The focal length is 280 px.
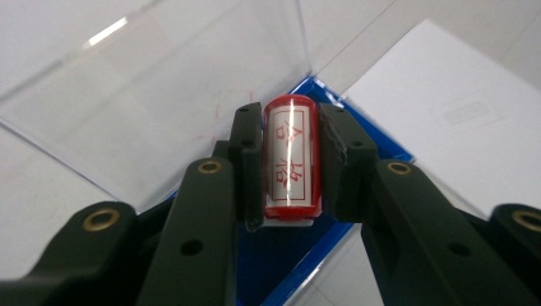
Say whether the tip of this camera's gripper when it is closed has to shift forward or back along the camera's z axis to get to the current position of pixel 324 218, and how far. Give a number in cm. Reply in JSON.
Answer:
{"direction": "forward", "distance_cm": 4.4}

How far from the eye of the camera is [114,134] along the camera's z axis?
18.6 cm

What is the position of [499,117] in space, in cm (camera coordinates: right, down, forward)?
(15.5, -2.4, 18.6)

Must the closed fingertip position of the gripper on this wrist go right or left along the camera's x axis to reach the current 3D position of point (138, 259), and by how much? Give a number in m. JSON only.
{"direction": "left", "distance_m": 0.036}

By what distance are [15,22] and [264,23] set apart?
0.654 feet

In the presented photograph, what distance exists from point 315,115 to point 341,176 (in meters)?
0.035

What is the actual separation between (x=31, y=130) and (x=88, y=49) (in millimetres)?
73

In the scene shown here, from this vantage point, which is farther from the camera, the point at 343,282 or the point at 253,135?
the point at 343,282

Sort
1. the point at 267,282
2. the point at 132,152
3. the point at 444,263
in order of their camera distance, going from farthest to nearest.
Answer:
the point at 132,152, the point at 267,282, the point at 444,263

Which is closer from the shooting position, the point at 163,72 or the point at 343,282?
the point at 343,282

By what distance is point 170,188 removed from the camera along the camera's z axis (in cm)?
17.3

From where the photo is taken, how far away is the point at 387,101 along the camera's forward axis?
19.1 centimetres

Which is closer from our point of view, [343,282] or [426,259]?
[426,259]

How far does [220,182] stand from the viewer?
0.074m

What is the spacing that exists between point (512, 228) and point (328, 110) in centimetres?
6.6

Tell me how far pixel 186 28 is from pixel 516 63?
25.0 cm

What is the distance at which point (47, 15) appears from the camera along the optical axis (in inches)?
8.80

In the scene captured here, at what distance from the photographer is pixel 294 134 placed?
0.105 metres

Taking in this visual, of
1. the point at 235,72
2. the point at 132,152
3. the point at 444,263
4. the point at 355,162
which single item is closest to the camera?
the point at 444,263

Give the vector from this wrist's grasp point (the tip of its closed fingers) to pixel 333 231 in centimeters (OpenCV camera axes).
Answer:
(2.9, 4.7, 4.1)

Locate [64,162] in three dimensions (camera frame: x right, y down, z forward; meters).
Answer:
(-0.135, 0.006, 0.179)

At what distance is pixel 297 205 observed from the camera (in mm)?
99

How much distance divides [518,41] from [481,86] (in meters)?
0.057

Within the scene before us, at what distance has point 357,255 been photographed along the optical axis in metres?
0.158

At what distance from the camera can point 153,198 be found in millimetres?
171

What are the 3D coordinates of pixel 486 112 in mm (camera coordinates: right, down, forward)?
(148, -28, 188)

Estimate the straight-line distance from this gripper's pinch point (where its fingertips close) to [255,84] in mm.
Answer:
103
